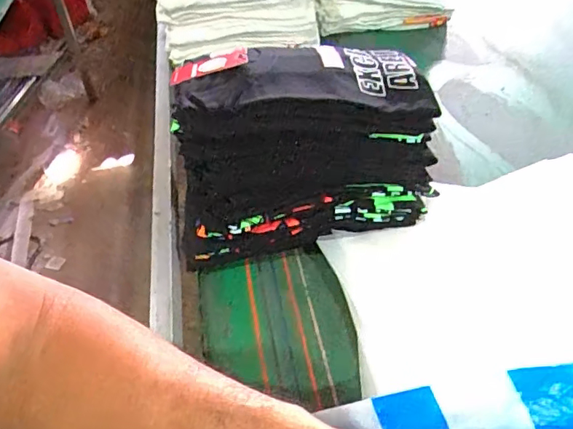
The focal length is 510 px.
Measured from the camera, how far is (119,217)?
201.7 centimetres

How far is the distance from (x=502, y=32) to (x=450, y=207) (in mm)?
804

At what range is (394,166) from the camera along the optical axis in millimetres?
609

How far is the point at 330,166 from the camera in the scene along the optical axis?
59.0cm

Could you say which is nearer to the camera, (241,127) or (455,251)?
(241,127)

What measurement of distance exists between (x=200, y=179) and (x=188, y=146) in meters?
0.040

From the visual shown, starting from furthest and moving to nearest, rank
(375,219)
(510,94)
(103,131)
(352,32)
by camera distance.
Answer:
(103,131) → (352,32) → (510,94) → (375,219)

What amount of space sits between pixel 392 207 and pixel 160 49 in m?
0.621

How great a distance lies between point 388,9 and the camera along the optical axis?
108.5cm

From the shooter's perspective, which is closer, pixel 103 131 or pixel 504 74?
pixel 504 74

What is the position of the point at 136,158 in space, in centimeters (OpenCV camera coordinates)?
(-69.3, -25.7, 236.0)

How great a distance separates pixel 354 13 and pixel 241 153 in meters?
0.683

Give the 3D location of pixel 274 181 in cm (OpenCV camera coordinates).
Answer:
(-1.4, -3.7, 58.3)

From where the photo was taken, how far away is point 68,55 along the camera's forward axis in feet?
8.515

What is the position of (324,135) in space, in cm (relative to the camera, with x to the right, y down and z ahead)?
(4.2, -8.8, 57.3)

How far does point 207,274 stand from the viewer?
2.101 ft

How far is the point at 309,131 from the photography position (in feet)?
1.864

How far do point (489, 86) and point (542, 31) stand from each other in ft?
1.718

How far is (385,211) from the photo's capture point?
615 millimetres

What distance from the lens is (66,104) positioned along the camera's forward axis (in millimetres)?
2569

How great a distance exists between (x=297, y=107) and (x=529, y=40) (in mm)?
1007

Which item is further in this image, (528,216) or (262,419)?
(528,216)

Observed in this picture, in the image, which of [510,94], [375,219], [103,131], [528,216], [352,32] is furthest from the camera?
[103,131]
